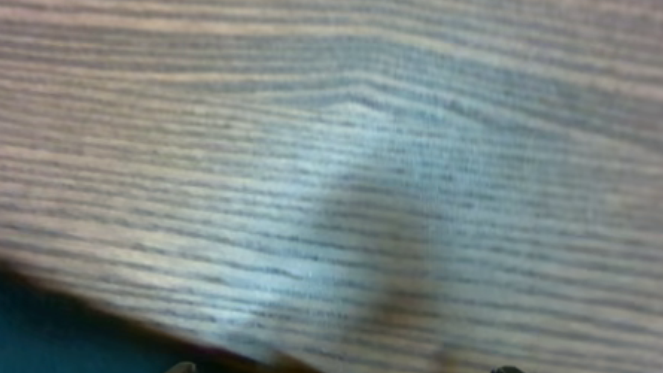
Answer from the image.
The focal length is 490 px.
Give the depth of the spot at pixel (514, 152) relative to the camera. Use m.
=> 0.135
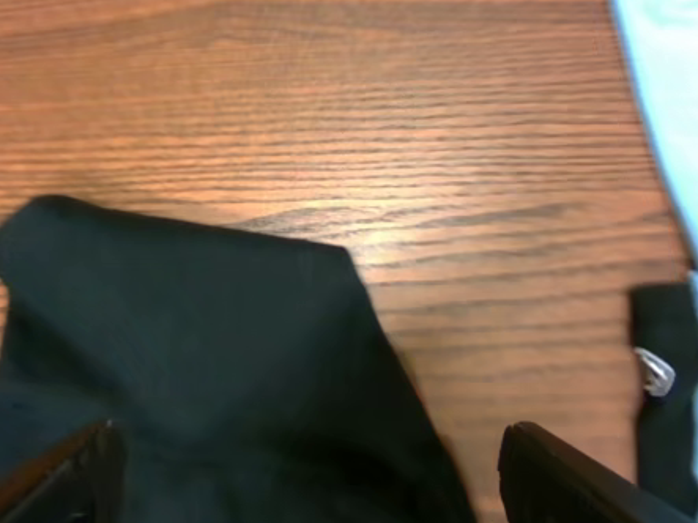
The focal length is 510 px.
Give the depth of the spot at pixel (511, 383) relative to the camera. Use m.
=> 0.219
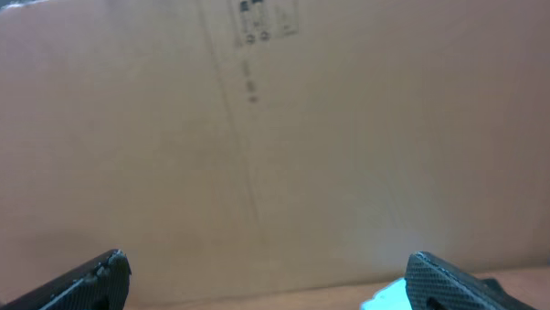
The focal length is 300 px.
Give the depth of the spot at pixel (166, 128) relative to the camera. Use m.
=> 0.566
